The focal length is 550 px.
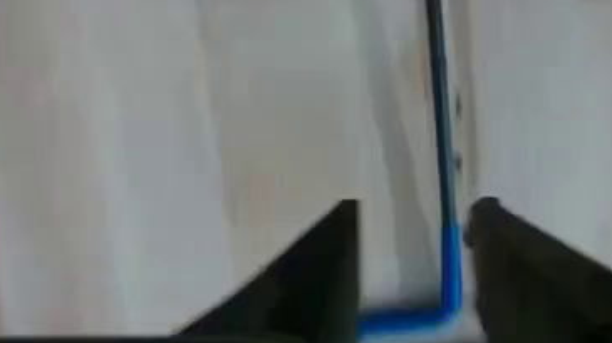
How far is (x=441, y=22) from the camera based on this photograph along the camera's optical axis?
0.186m

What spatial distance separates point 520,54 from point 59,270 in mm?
186

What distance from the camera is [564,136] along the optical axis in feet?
0.621

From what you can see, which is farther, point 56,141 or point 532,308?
point 56,141

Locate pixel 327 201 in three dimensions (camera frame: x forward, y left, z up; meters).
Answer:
(0.199, -0.009, -0.011)

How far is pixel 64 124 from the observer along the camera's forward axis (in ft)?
0.664

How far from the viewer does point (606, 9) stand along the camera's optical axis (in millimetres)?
181

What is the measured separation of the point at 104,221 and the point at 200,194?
0.118ft

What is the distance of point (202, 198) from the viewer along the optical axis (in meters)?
0.203

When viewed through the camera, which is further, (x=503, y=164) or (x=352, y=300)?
(x=503, y=164)

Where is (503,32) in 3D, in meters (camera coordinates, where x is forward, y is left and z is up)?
(0.185, -0.071, 0.050)

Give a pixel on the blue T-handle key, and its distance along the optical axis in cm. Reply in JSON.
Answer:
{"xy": [450, 265], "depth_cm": 19.8}

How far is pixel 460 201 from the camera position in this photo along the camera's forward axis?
196mm

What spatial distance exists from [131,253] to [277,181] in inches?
2.35

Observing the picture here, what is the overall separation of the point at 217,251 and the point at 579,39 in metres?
0.153

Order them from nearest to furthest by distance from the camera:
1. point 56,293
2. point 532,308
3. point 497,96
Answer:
point 532,308
point 497,96
point 56,293

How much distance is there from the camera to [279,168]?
0.199 metres

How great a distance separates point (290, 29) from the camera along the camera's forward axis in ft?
0.627
